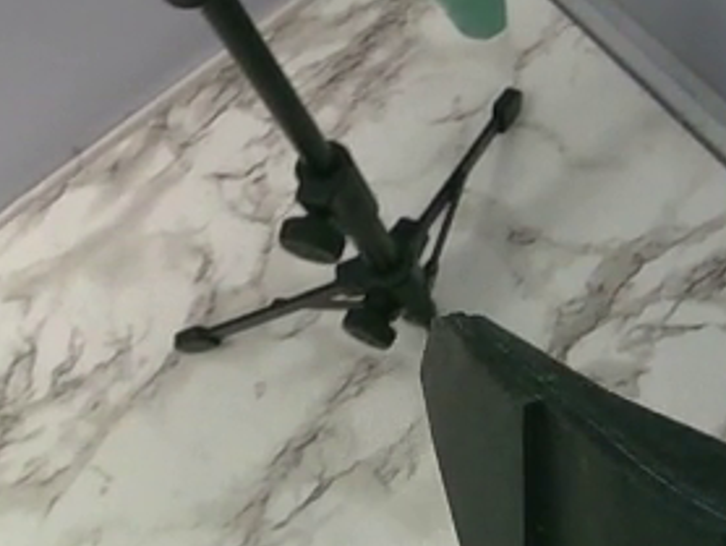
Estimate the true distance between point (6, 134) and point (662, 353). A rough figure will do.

Around 33 centimeters, point to point.

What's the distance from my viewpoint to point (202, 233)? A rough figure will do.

That's 52 centimeters.

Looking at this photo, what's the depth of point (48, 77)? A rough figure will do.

Depth: 50 centimeters.

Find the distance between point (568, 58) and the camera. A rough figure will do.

Looks like 50 centimeters.

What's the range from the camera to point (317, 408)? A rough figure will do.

Roughly 47 centimeters.

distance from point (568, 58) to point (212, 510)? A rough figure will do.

Straight line: 27 centimeters.

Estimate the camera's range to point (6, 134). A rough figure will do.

I'd say 52 centimeters.

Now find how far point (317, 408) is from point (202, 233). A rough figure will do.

Estimated: 11 centimeters.

